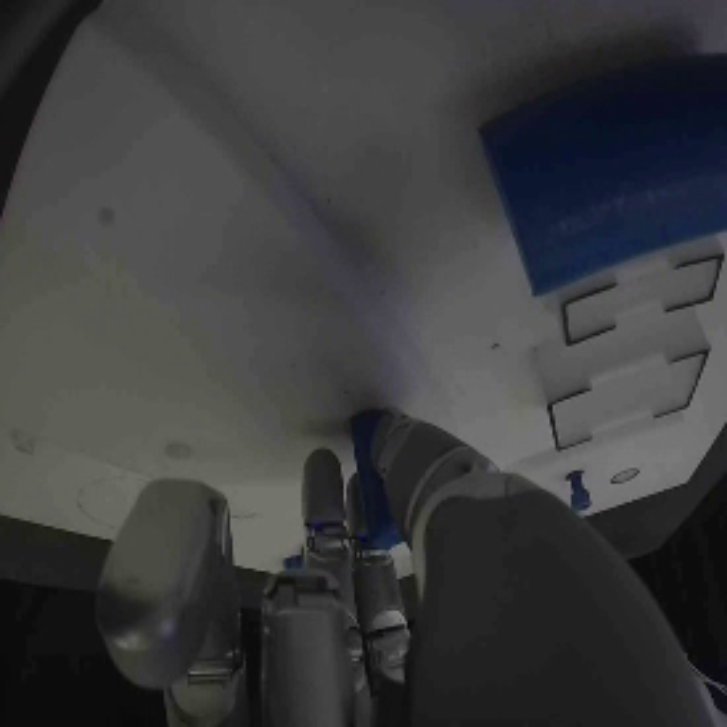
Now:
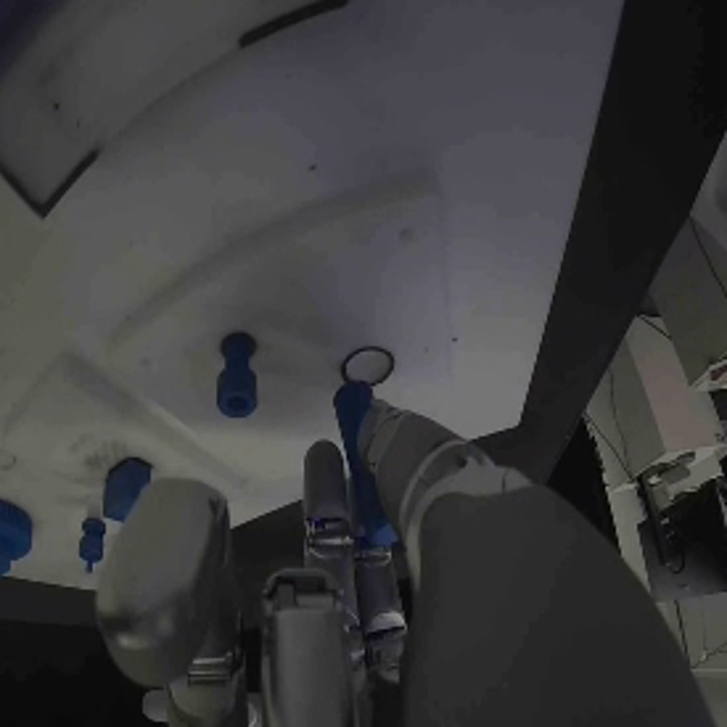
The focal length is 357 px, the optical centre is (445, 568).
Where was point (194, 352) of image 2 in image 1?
[551, 473]
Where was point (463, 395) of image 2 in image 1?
[662, 474]
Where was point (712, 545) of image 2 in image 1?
out of view
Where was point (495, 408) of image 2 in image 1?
[677, 477]
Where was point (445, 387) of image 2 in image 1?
[656, 474]
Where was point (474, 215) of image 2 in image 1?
[692, 413]
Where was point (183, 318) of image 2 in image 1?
[557, 462]
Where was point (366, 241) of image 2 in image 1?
[648, 434]
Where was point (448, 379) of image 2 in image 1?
[659, 471]
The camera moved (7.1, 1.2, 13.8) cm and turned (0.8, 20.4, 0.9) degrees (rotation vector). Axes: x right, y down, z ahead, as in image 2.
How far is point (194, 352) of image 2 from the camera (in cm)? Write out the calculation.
Match in image 1: (551, 473)
Lens distortion: too large to triangulate
Estimated depth ~ 9.5 cm
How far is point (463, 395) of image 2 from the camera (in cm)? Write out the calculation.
Match in image 1: (662, 474)
Lens distortion: too large to triangulate
Estimated depth ~ 18.7 cm
